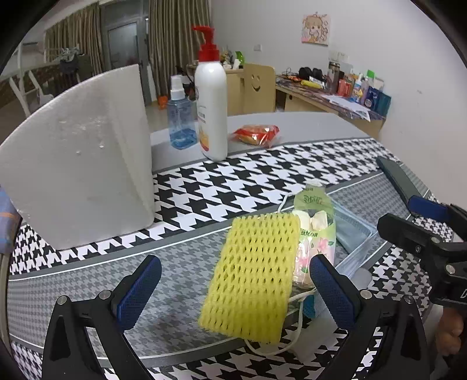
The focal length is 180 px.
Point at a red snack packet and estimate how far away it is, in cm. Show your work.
Pixel: (257, 132)
Endpoints: (233, 135), (276, 135)
Span in the image = 276 - 233 = 43 px
True span ≈ 7.4 cm
Depth = focal length · true span / span in the image = 180 · 7.4 / 43 = 31.0 cm
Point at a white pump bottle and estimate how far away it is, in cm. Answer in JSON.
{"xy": [211, 111], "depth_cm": 20.6}
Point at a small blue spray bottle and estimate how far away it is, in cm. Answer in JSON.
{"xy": [181, 119], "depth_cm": 25.7}
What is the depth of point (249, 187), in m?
0.226
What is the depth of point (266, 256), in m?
0.136
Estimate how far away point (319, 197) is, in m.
0.159
